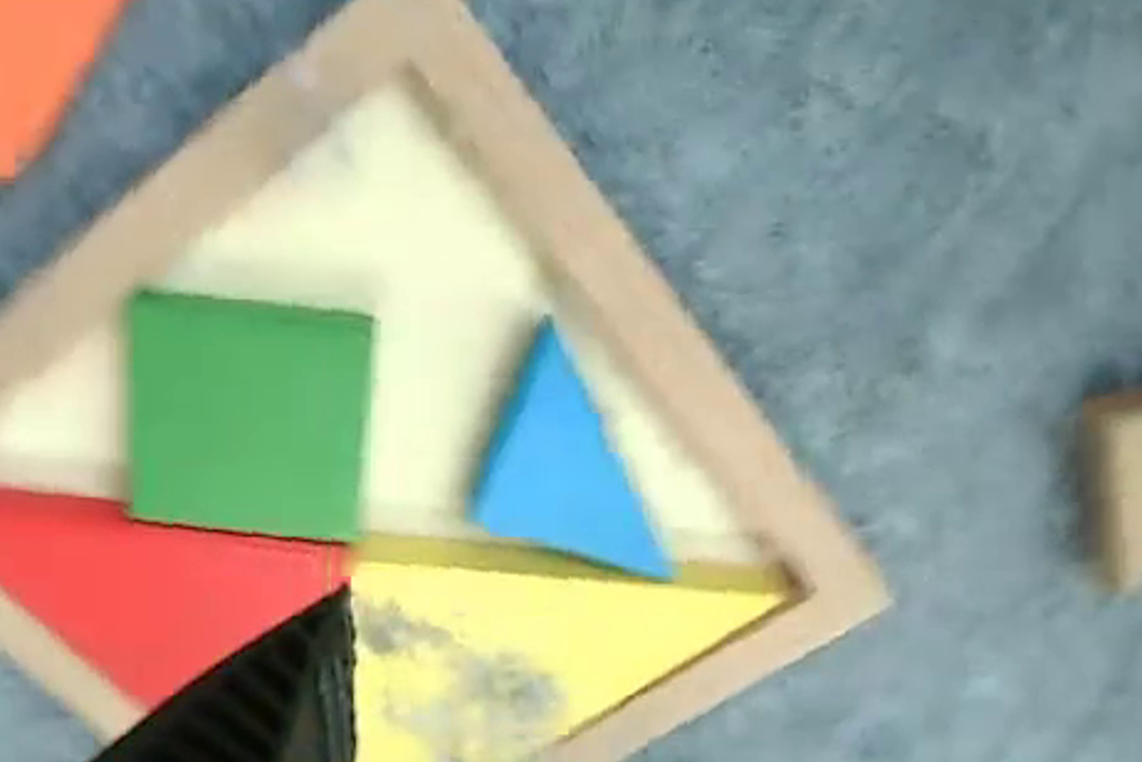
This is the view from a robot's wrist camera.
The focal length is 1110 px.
Input: I want to know how far the green square at <250, 416> is from the square wooden tray at <658, 359>. Roughly is fine. Answer in a sentence.
Output: As the crow flies, the green square at <250, 416> to the square wooden tray at <658, 359> is 60 millimetres.
Input: how wide would u say the green square at <250, 416> is
Roughly is fine. Tell me briefly.
Output: Measured across, the green square at <250, 416> comes to 36 millimetres.
Input: Between the wooden triangle at <1140, 481> and the red triangle at <127, 592>, what's the distance? Roughly is fine. Answer in a sentence.
Output: The vector from the wooden triangle at <1140, 481> to the red triangle at <127, 592> has a length of 156 millimetres.
